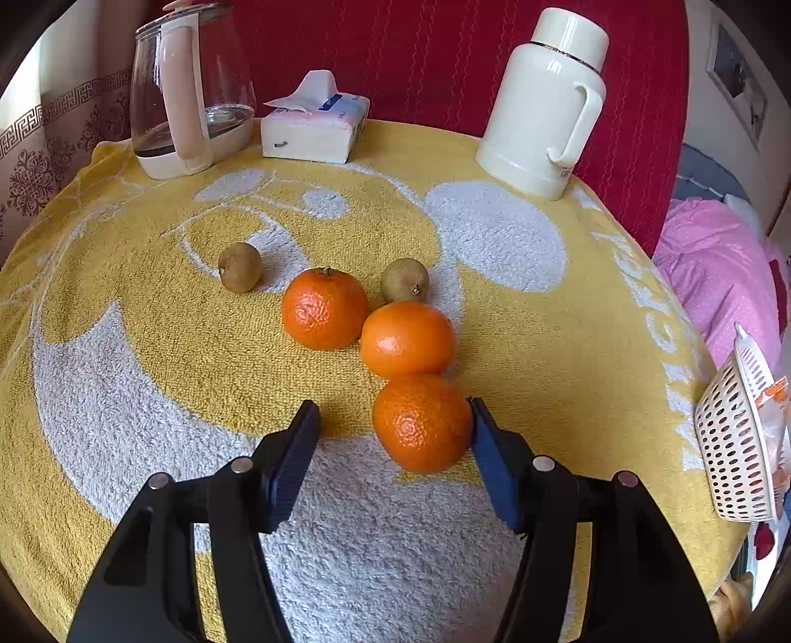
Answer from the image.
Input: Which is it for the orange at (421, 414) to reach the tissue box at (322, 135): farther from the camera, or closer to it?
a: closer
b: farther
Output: b: farther
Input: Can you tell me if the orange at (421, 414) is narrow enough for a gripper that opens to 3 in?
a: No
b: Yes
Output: b: Yes
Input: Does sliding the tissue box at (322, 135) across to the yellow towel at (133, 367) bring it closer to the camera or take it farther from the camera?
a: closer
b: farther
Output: a: closer
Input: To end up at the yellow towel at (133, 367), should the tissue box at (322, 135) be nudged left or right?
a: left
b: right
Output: a: left
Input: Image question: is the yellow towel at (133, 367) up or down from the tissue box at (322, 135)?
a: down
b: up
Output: a: down
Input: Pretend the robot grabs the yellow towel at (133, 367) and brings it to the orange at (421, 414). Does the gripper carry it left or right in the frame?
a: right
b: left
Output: a: right
